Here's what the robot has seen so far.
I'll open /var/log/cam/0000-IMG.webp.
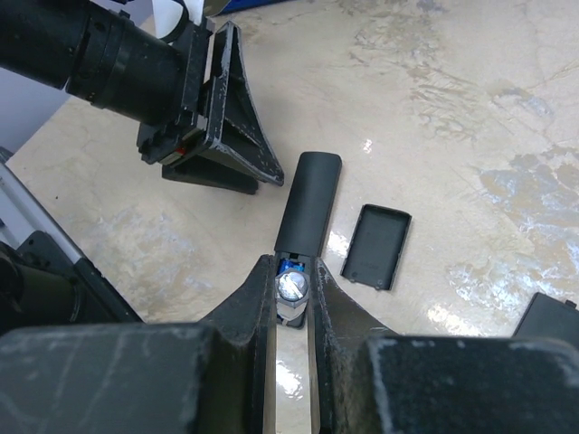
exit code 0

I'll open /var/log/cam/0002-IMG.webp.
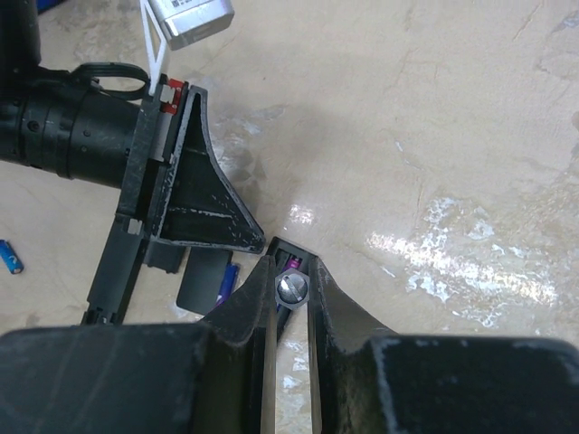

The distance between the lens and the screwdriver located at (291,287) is 12.9 centimetres.
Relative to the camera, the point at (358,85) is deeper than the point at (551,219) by 5.8 centimetres.
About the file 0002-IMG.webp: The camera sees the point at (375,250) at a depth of 26.9 centimetres.
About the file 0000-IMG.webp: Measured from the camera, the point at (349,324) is 8.1 centimetres away.
